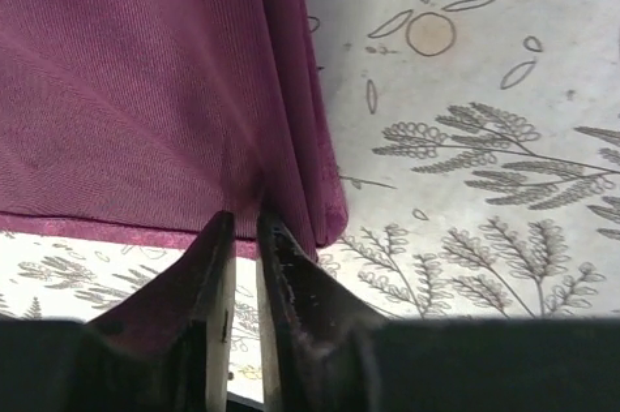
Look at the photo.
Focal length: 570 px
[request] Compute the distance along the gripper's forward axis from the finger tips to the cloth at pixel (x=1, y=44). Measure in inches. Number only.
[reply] 1.1
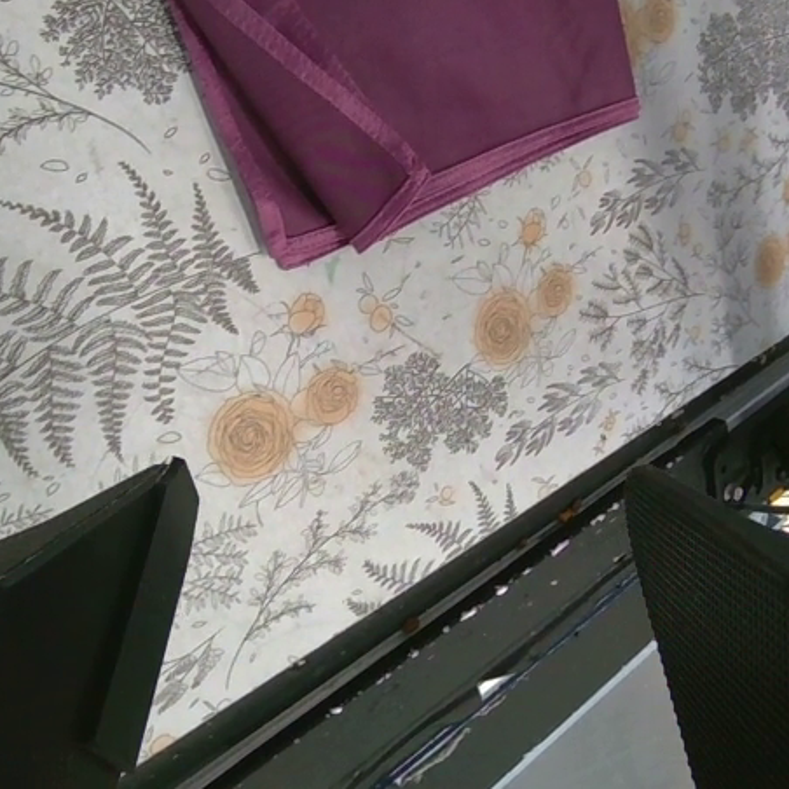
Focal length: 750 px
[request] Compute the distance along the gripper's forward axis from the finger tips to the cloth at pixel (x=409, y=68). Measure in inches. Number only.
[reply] 9.4
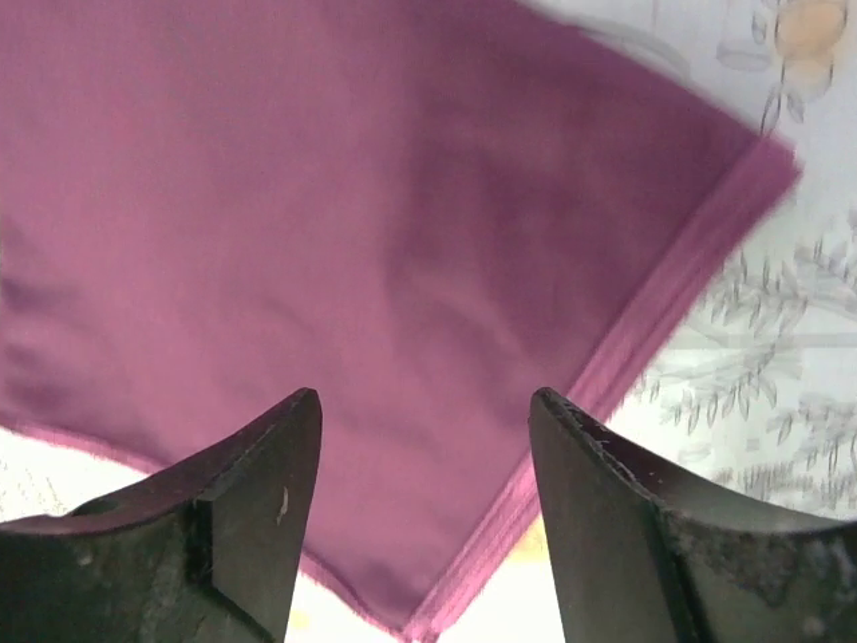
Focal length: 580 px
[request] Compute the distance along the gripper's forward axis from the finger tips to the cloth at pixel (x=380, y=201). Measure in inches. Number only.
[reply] 2.5
